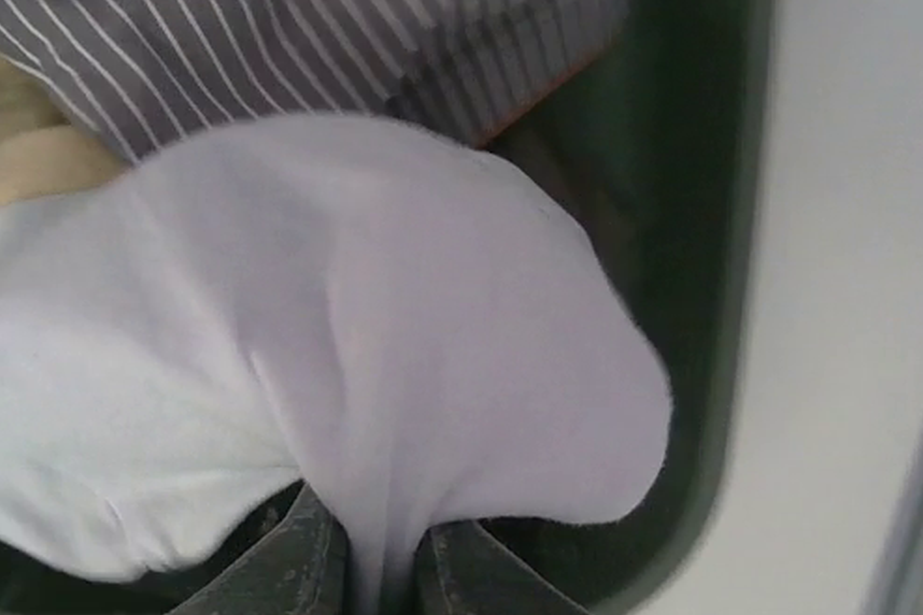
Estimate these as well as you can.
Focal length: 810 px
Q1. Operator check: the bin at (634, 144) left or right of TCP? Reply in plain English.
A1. For the bin at (634, 144), it's right.

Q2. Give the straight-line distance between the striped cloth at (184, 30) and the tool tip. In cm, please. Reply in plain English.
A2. Approximately 12.1 centimetres.

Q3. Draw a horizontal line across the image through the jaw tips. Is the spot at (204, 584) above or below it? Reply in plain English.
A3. In the image, the spot at (204, 584) is below the jaw tips.

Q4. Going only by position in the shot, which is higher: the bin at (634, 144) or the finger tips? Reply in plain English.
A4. In the shot, the bin at (634, 144) appears higher than the finger tips.

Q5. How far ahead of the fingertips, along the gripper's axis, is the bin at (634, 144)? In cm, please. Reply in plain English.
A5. 13.9 centimetres more.

